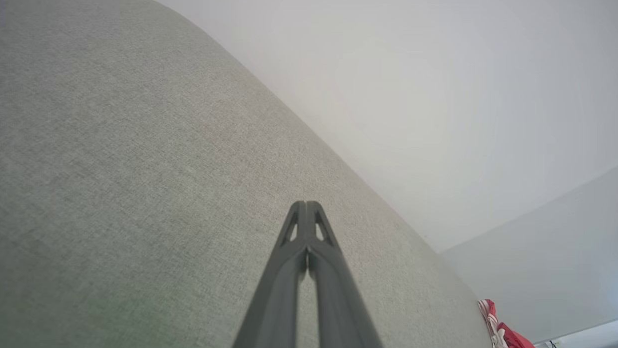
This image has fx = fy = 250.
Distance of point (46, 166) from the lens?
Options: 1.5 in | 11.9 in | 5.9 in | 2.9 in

5.9 in

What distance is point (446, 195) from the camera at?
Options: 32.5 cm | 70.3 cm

70.3 cm

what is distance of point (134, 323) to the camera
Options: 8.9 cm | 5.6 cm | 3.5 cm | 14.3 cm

14.3 cm

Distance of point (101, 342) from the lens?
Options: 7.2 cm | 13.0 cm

13.0 cm

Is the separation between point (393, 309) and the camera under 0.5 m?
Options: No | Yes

Yes

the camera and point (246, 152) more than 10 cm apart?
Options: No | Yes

Yes

